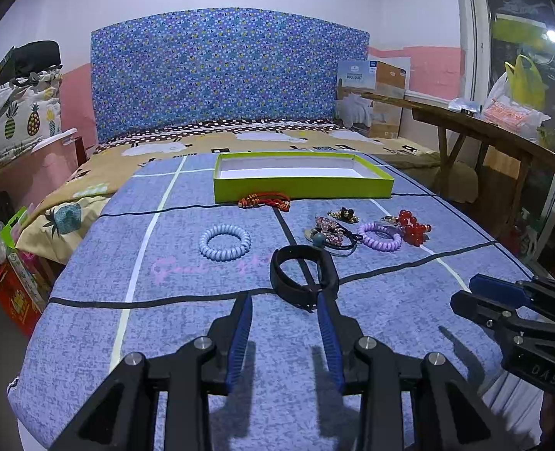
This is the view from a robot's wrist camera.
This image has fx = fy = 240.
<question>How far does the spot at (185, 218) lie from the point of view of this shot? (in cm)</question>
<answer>The spot at (185, 218) sits about 27.9 centimetres away.</answer>
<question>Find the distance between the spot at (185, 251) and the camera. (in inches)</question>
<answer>It's roughly 8.8 inches from the lens.</answer>
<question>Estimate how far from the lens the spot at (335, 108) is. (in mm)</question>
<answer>Somewhere near 1568 millimetres.</answer>
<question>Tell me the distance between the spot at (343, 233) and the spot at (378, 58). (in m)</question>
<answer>It's about 1.938 metres.</answer>
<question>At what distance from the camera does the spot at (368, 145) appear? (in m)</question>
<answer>Roughly 1.111 metres from the viewpoint.</answer>
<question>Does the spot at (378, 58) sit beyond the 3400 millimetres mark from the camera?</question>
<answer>nope</answer>
